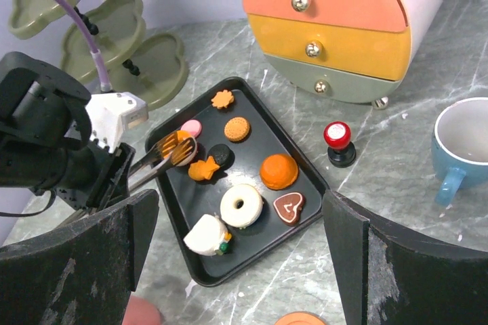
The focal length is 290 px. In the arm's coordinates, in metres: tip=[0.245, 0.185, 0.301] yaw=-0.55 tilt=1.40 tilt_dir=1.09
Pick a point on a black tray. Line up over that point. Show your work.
Black tray: at (190, 198)
Spot straight below the gripper: (325, 277)
Offset right in the image ≈ -0.219 m
Offset up in the image ≈ 0.141 m
Image right, in the arm's axes = (cos(yaw), sin(yaw)) = (cos(-0.55), sin(-0.55)) = (0.853, -0.523)
Image up, in the arm's axes = (-sin(yaw), cos(yaw)) = (0.523, 0.853)
Move = offset right × image right + offset up × image up = -0.219 × (0.853, -0.523) + 0.141 × (0.523, 0.853) = (-0.113, 0.235) m
Target = tip + move = (0.245, 0.185) + (-0.113, 0.235) = (0.132, 0.420) m
Length of the move = √((-0.113)² + 0.235²) = 0.261 m
Lined up before the move (within 0.02 m)? 0.261 ≥ 0.02, so no
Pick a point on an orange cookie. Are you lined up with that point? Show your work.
Orange cookie: at (236, 131)
Spot straight below the gripper: (325, 277)
Offset right in the image ≈ -0.128 m
Offset up in the image ≈ 0.252 m
Image right, in the arm's axes = (cos(yaw), sin(yaw)) = (cos(-0.55), sin(-0.55)) = (0.853, -0.523)
Image up, in the arm's axes = (-sin(yaw), cos(yaw)) = (0.523, 0.853)
Move = offset right × image right + offset up × image up = -0.128 × (0.853, -0.523) + 0.252 × (0.523, 0.853) = (0.023, 0.282) m
Target = tip + move = (0.245, 0.185) + (0.023, 0.282) = (0.268, 0.467) m
Length of the move = √(0.023² + 0.282²) = 0.283 m
Lined up (within 0.02 m)? 0.283 ≥ 0.02, so no
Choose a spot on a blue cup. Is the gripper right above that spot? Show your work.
Blue cup: at (481, 140)
Spot straight below the gripper: (325, 277)
Offset right in the image ≈ 0.208 m
Offset up in the image ≈ 0.137 m
Image right, in the arm's axes = (cos(yaw), sin(yaw)) = (cos(-0.55), sin(-0.55)) = (0.853, -0.523)
Image up, in the arm's axes = (-sin(yaw), cos(yaw)) = (0.523, 0.853)
Move = offset right × image right + offset up × image up = 0.208 × (0.853, -0.523) + 0.137 × (0.523, 0.853) = (0.249, 0.008) m
Target = tip + move = (0.245, 0.185) + (0.249, 0.008) = (0.494, 0.193) m
Length of the move = √(0.249² + 0.008²) = 0.249 m
Lined up (within 0.02 m)? 0.249 ≥ 0.02, so no
